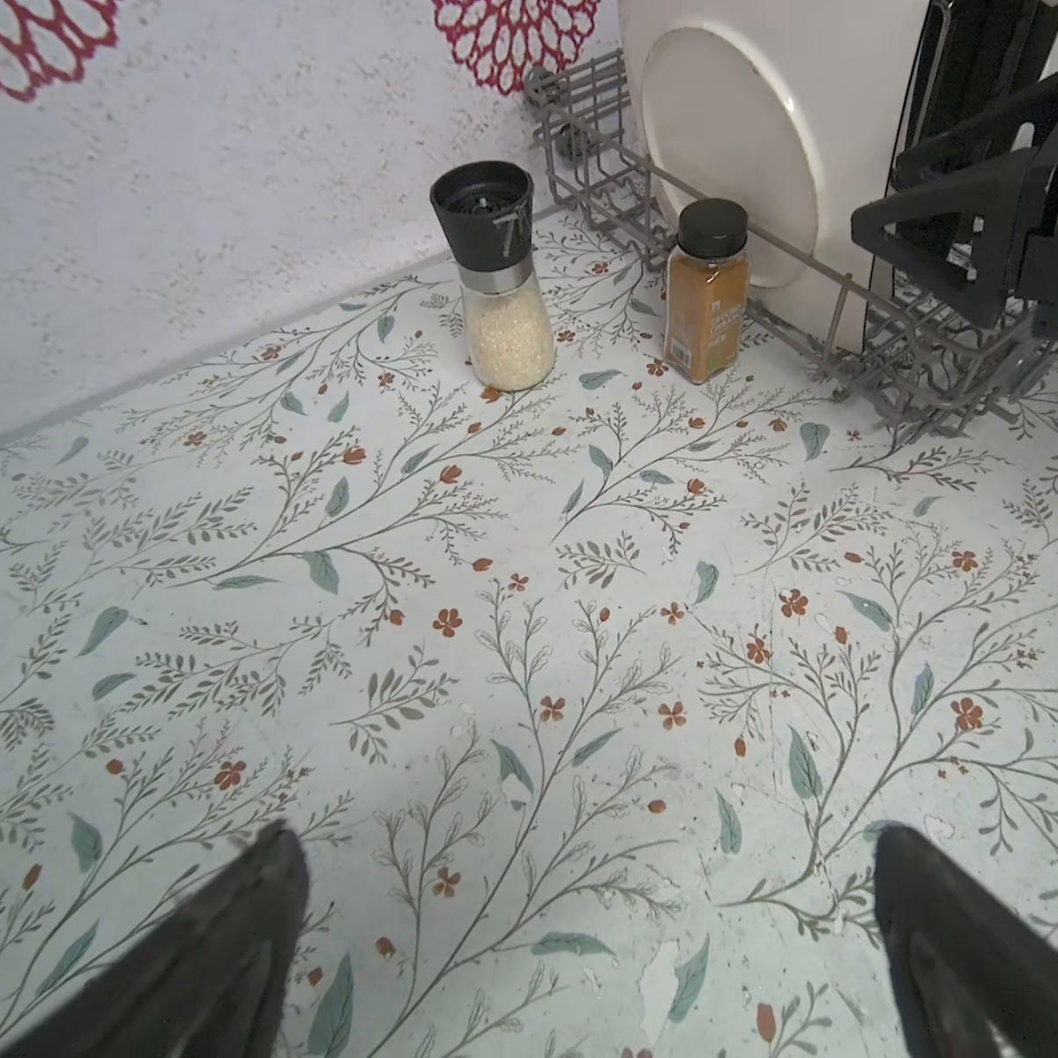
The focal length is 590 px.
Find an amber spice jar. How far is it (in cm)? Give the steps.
Location: (710, 262)
Edge pixels: (668, 290), (746, 292)
Apparent size = √((746 - 668)² + (292 - 290)²) = 78 px
Real size ≈ 5.1 cm
Depth = focal length × real size / apparent size = 590 × 5.1 / 78 = 38.6 cm
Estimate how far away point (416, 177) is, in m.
0.546
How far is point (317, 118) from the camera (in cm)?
47.6
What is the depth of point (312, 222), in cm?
52.1
